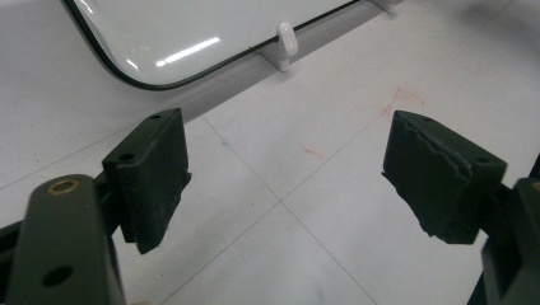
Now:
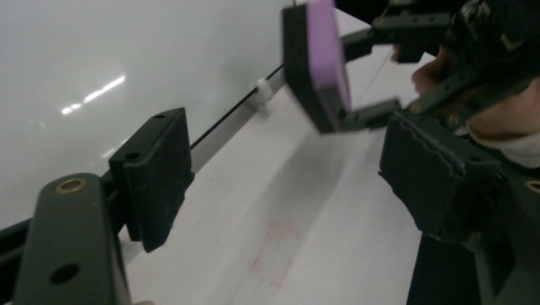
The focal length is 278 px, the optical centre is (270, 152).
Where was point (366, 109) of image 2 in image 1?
moved
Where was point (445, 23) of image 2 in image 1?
out of view
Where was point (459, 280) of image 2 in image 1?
out of view
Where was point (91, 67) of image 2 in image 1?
out of view
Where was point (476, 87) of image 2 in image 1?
out of view
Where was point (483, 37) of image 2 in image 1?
out of view
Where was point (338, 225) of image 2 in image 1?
[458, 109]
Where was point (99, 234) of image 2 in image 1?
on the gripper
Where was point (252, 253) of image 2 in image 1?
[382, 105]
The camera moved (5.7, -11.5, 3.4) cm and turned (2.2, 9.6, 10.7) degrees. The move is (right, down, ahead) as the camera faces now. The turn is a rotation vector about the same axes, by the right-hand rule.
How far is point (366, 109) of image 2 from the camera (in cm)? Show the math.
Match in image 1: it moved, so can't triangulate
Estimated depth ~ 18.3 cm
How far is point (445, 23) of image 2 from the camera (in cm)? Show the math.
Match in image 1: out of view, so can't triangulate
Estimated depth ~ 18.2 cm
